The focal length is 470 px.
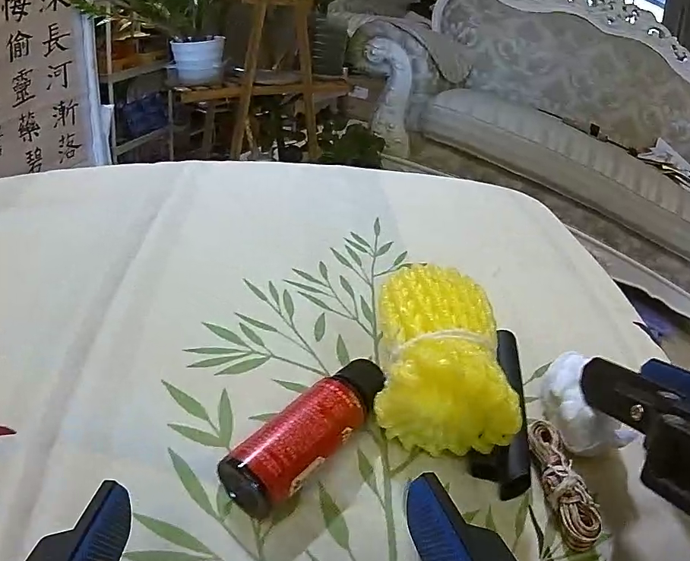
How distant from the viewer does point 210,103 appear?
1385 millimetres

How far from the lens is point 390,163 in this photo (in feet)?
5.79

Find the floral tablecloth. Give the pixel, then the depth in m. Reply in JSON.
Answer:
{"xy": [49, 283], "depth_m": 0.217}

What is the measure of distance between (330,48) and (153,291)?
1350 mm

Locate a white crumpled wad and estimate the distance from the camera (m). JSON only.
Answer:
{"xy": [576, 402], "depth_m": 0.170}

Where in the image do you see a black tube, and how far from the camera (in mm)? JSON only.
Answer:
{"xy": [516, 464], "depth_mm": 159}

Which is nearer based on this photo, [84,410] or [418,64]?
[84,410]

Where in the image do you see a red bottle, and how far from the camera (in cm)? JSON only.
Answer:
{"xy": [300, 439], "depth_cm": 14.0}

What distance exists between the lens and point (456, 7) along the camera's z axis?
2.02 m

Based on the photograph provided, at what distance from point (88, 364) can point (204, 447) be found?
0.225ft

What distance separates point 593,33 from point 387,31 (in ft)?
3.48

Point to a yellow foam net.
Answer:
(440, 367)

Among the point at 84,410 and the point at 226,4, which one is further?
the point at 226,4

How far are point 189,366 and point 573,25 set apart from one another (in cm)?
236.8

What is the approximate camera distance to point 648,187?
4.452ft

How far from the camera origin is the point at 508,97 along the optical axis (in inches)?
77.33

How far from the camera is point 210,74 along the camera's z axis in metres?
1.18

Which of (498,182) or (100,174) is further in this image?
(498,182)

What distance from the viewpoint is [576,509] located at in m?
0.14

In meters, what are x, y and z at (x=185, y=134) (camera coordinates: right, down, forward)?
(-0.536, -0.534, 1.524)

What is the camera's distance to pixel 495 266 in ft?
0.96

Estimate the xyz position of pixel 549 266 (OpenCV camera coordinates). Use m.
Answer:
(0.145, -0.015, 0.308)
